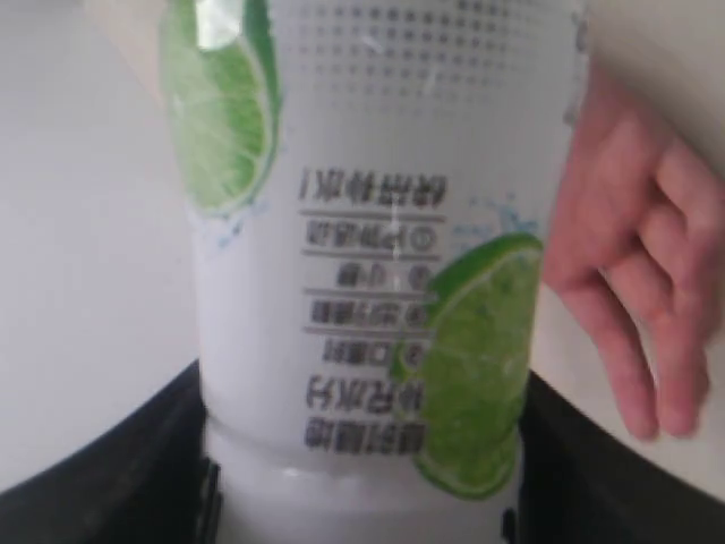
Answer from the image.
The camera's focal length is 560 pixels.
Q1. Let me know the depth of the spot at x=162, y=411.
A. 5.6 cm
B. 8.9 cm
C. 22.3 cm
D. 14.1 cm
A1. B

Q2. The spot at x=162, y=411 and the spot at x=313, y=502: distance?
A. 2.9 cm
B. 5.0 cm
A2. A

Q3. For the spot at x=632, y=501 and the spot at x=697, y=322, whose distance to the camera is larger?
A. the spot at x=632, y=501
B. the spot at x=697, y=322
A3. B

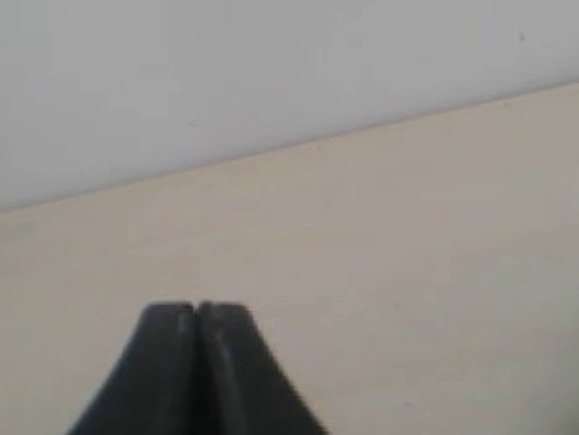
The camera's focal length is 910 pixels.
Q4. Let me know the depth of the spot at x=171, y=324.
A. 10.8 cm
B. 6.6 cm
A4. A

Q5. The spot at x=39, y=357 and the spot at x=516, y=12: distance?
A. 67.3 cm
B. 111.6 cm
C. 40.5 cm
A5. C

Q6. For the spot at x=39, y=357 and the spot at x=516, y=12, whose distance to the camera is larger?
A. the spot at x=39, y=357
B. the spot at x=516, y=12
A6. B

